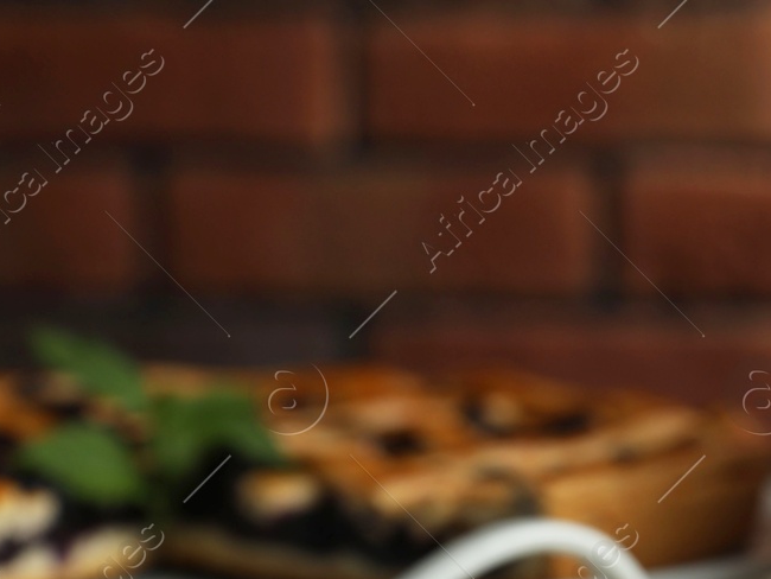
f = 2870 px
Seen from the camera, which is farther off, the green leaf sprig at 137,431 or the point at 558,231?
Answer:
point at 558,231
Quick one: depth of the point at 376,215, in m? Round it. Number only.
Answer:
0.74
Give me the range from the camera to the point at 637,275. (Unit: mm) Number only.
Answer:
723
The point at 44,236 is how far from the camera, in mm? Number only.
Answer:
763
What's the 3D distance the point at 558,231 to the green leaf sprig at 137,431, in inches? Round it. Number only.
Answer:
7
